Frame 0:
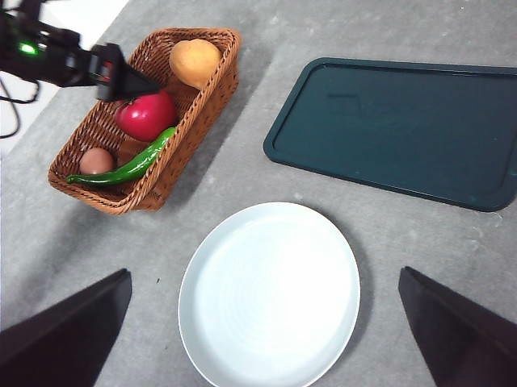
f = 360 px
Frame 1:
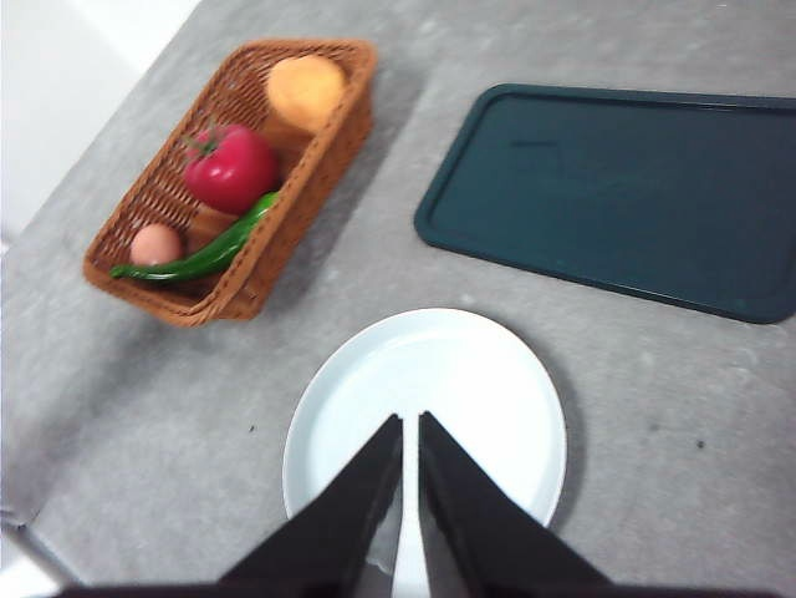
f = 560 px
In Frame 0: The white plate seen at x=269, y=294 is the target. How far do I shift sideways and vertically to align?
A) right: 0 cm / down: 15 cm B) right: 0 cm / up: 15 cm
A
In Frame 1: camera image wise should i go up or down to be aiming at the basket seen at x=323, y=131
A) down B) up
B
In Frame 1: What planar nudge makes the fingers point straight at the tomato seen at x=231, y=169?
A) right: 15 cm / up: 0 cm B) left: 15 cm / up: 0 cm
B
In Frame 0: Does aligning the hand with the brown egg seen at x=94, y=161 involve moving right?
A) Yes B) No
B
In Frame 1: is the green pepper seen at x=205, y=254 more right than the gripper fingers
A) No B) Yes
A
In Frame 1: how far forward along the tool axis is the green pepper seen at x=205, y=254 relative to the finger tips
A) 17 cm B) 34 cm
B
